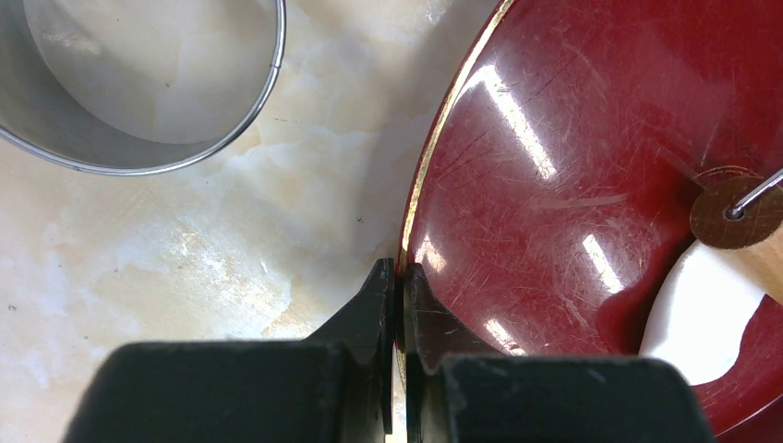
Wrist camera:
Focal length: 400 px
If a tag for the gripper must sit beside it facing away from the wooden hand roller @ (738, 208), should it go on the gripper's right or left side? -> Left.
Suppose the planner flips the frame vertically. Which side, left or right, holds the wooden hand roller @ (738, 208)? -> Right.
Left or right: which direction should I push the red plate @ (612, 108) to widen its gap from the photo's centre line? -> Right.
